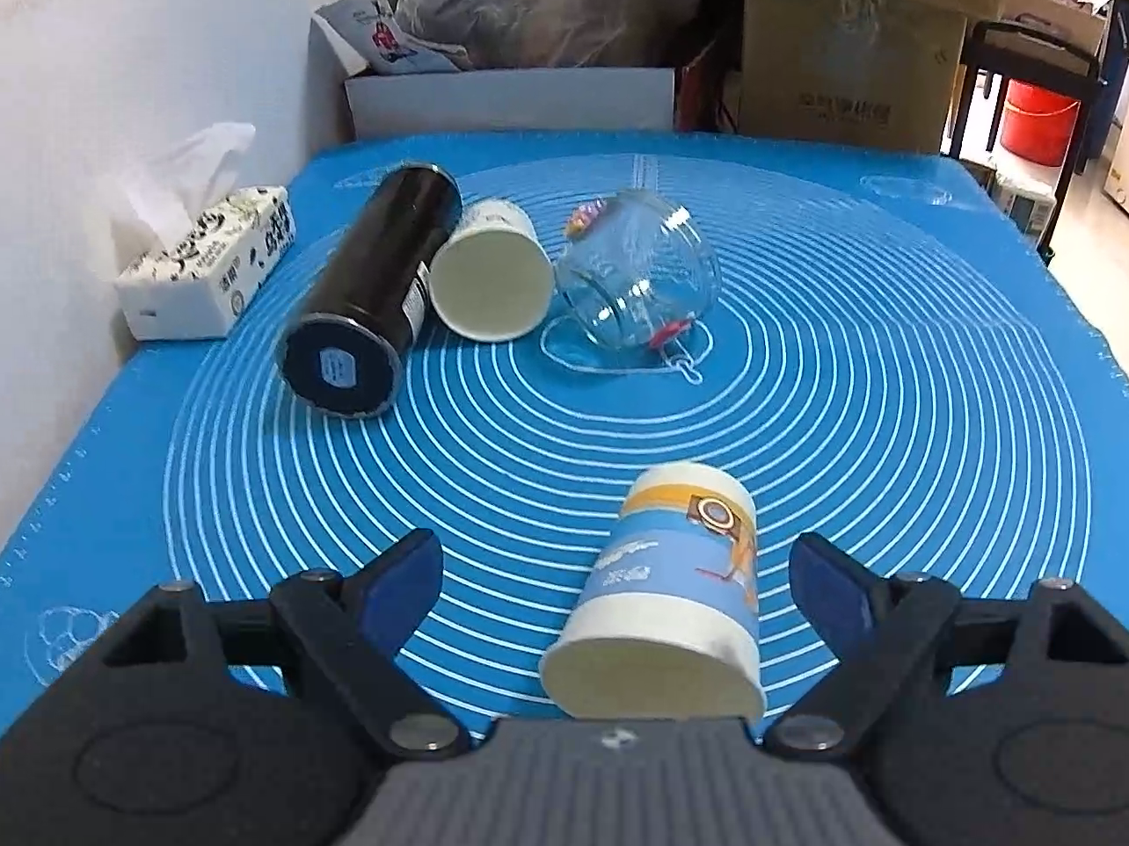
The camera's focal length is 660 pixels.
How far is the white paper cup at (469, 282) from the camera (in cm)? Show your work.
Actual size ≈ 7.0 cm
Edge pixels: (430, 301), (543, 249)
Size in the image = √((543 - 430)² + (301 - 249)²) = 124 px
Distance = focal length · actual size / size in the image = 660 · 7.0 / 124 = 37.3 cm
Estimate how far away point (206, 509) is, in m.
0.278
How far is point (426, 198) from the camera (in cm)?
39.3
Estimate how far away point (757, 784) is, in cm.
5.2
